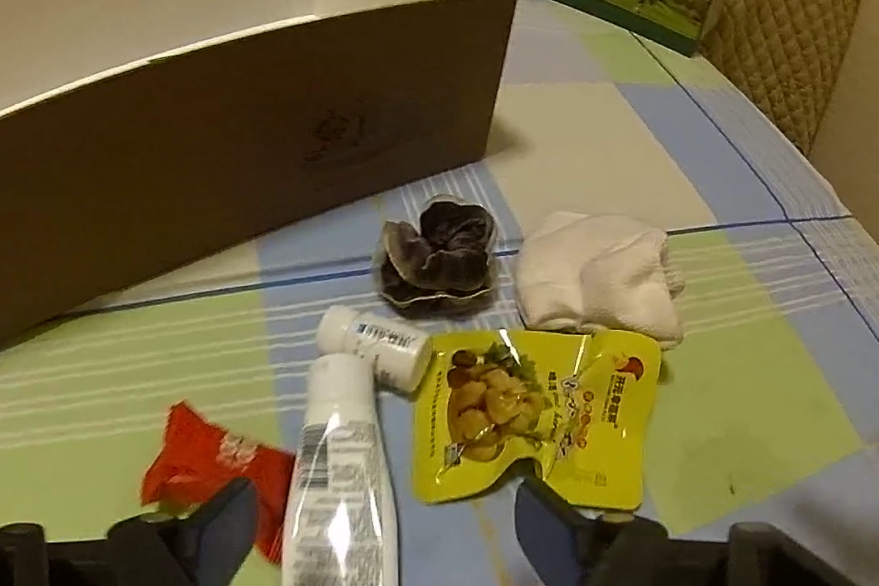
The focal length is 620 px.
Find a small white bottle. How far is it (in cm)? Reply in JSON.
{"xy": [379, 348], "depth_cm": 26.0}
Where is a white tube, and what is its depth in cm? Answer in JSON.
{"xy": [337, 477], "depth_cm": 22.7}
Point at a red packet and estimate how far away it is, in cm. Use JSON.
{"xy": [208, 469], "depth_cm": 21.7}
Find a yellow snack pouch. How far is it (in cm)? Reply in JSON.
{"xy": [524, 419], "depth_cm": 24.6}
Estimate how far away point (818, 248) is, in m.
0.362
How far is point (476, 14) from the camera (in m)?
0.284
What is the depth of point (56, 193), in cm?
23.2
